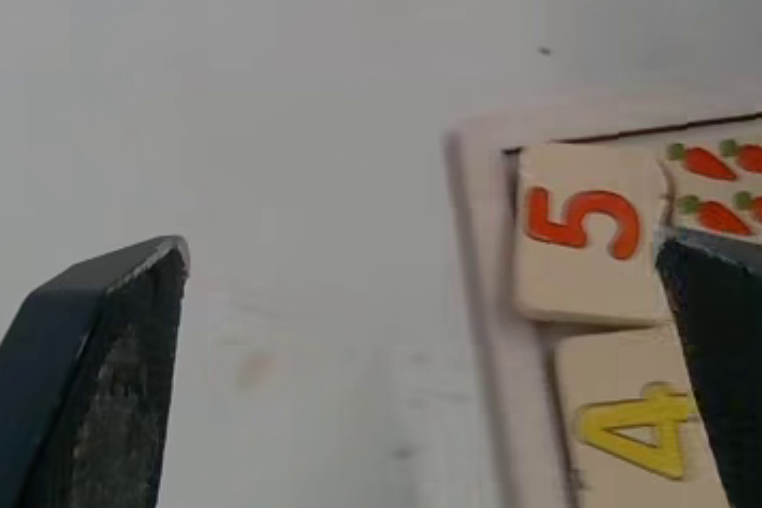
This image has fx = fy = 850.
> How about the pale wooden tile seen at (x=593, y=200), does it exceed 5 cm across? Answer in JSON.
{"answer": false}
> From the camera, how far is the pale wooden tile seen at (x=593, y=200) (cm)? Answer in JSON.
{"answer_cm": 16}
